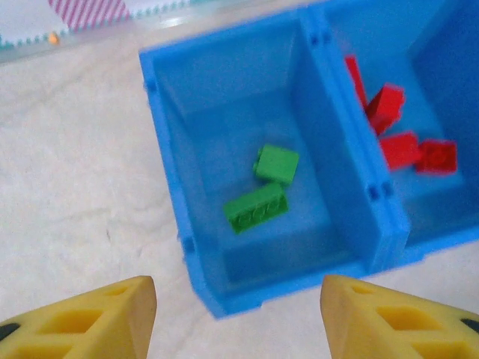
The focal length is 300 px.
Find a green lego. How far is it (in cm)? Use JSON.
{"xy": [266, 202], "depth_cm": 30.2}
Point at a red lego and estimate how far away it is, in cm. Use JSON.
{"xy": [439, 153], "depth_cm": 30.5}
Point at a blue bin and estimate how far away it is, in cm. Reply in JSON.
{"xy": [238, 89], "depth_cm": 33.2}
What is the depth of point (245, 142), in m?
0.344
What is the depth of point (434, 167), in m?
0.304
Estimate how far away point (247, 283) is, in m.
0.310
